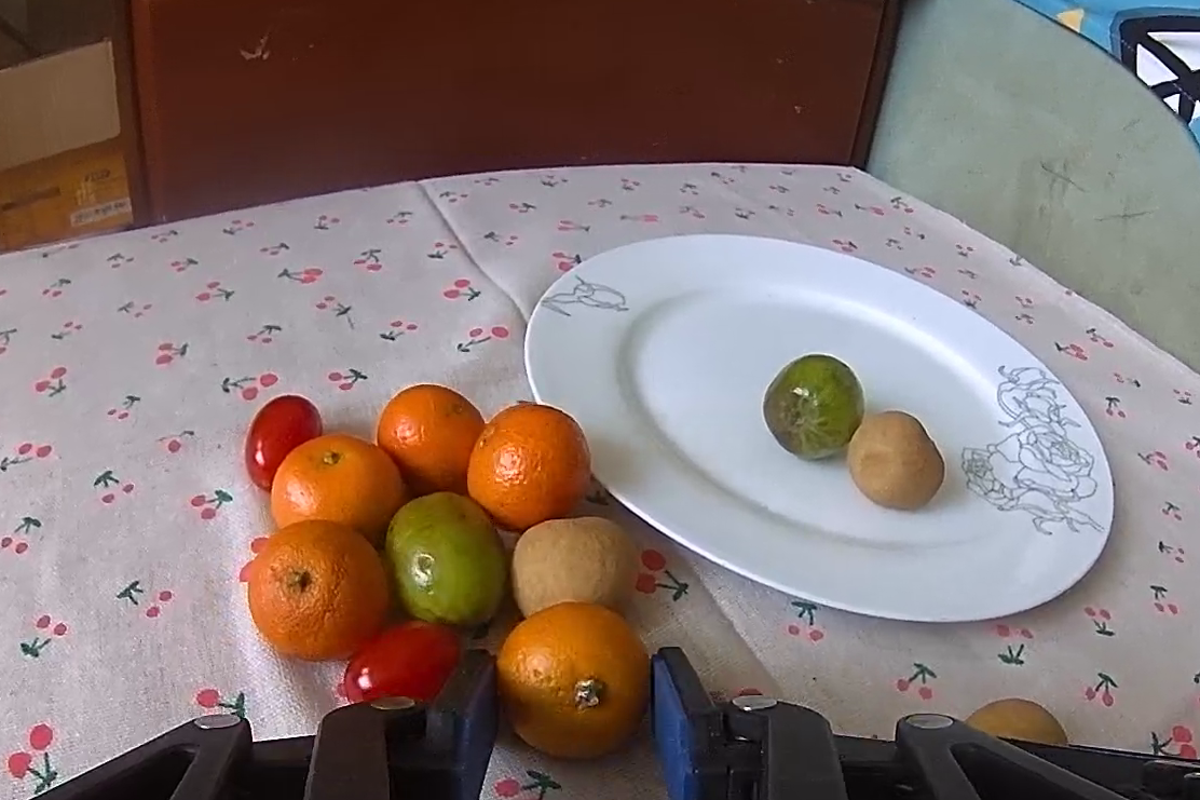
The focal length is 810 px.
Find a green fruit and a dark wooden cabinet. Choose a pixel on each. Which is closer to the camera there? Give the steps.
Green fruit: pixel (813, 406), depth ~ 21.9 cm
Dark wooden cabinet: pixel (494, 42), depth ~ 36.5 cm
Depths: 21.9 < 36.5
Closer to the camera: green fruit
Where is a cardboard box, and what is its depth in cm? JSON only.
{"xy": [41, 129], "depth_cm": 39.3}
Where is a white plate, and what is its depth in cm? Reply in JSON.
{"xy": [689, 528], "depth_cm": 19.2}
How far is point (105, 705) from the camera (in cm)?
15.1
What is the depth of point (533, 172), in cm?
39.3
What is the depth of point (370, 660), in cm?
15.6
